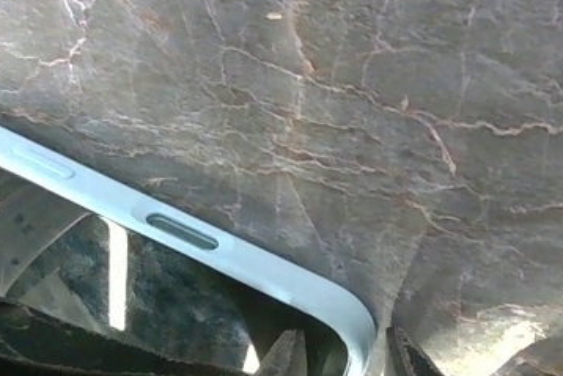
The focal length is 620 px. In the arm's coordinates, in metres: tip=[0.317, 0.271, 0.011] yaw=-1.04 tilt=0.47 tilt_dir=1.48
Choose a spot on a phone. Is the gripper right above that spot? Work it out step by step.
Phone: pixel (65, 241)
Where the gripper would land: (349, 340)
Offset right in the image ≈ -0.087 m
Offset up in the image ≈ 0.007 m
Image right, in the arm's axes = (cos(yaw), sin(yaw)) = (cos(-1.04), sin(-1.04)) = (0.506, -0.862)
Image up, in the arm's axes = (-sin(yaw), cos(yaw)) = (0.862, 0.506)
Move = offset right × image right + offset up × image up = -0.087 × (0.506, -0.862) + 0.007 × (0.862, 0.506) = (-0.038, 0.079) m
Goal = tip + move = (0.317, 0.271) + (-0.038, 0.079) = (0.279, 0.350) m
Length of the move = √((-0.038)² + 0.079²) = 0.088 m
Lined up (within 0.02 m)? 0.088 ≥ 0.02, so no
